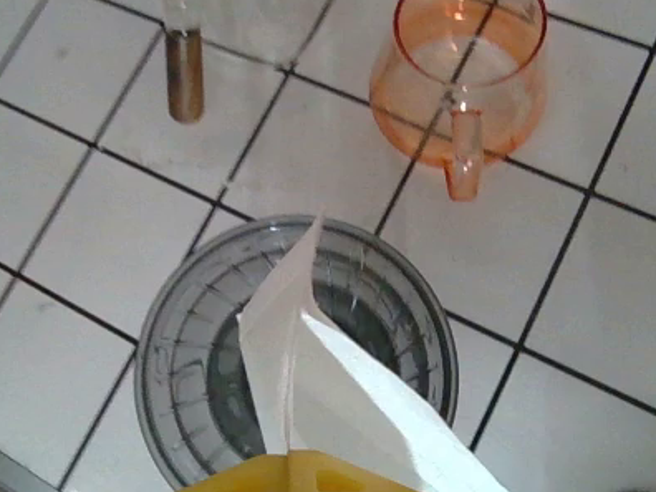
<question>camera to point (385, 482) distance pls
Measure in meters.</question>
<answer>About 0.080 m.</answer>
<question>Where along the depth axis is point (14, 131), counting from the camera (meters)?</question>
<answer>Estimated at 0.442 m.</answer>
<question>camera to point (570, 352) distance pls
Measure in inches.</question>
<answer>It's roughly 14.6 in from the lens.</answer>
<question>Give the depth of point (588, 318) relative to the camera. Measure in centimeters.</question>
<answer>Roughly 37.4 cm.</answer>
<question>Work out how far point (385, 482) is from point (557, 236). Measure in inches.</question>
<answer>It comes to 13.1 in.</answer>
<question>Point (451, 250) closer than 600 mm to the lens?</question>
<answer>yes</answer>
